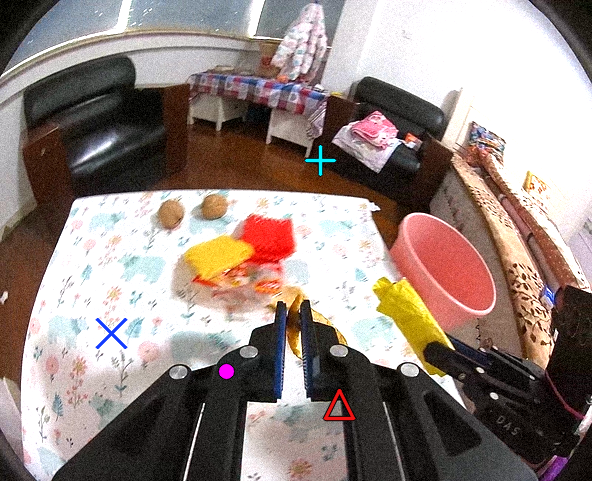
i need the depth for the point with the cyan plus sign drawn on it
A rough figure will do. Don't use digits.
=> one hundred fifty-seven centimetres
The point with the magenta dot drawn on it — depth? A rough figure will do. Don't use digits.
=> seven centimetres
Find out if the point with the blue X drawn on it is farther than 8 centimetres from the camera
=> yes
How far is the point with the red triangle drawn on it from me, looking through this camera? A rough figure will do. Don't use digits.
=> seventeen centimetres
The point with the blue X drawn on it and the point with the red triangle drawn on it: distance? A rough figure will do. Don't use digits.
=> twenty-three centimetres
